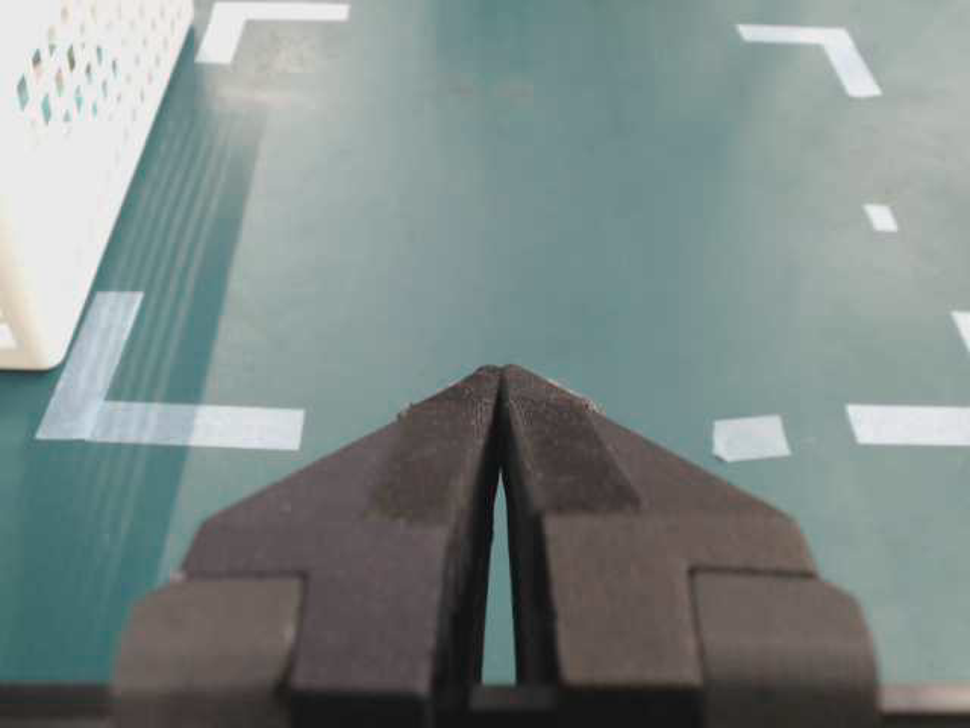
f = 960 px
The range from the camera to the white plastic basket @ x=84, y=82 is 0.353 meters.
